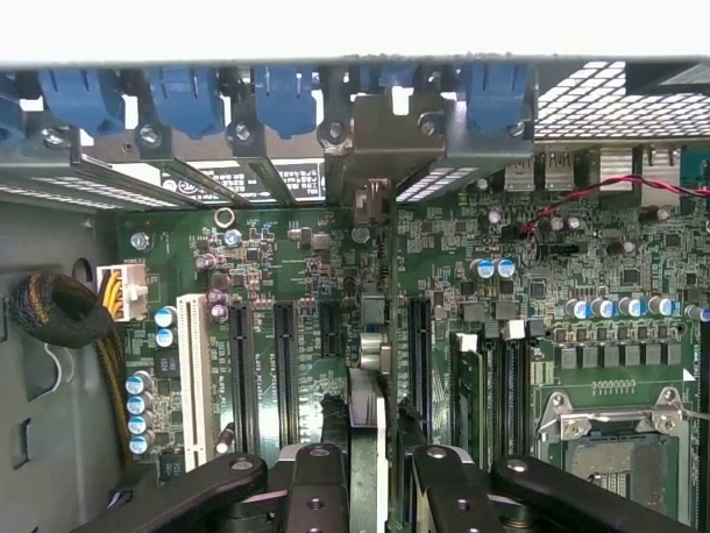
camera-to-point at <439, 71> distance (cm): 9.9
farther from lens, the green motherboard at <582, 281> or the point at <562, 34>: green motherboard at <582, 281>
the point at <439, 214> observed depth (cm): 21.4
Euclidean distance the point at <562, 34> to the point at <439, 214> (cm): 15.2
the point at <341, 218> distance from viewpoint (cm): 21.2
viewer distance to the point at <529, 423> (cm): 21.7
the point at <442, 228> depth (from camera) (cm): 21.4
